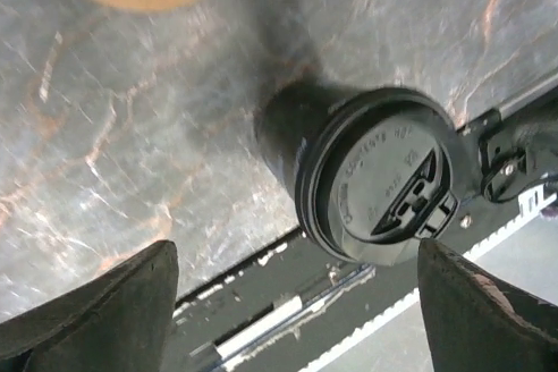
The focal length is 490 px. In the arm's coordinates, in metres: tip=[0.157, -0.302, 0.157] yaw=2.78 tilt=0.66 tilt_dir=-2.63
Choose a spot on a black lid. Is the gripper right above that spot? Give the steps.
Black lid: pixel (379, 202)
Going straight down, the gripper lands at: (174, 129)
Offset right in the picture ≈ 0.069 m
Offset up in the picture ≈ -0.019 m
Picture right, in the arm's axes = (cos(yaw), sin(yaw)) = (cos(2.78), sin(2.78)) = (-0.935, 0.354)
Picture up, in the arm's axes = (-sin(yaw), cos(yaw)) = (-0.354, -0.935)
Move = offset right × picture right + offset up × picture up = 0.069 × (-0.935, 0.354) + (-0.019) × (-0.354, -0.935) = (-0.058, 0.042) m
Goal = tip + move = (0.157, -0.302) + (-0.058, 0.042) = (0.099, -0.260) m
Length of the move = √((-0.058)² + 0.042²) = 0.072 m
Lined up (within 0.02 m)? 0.072 ≥ 0.02, so no
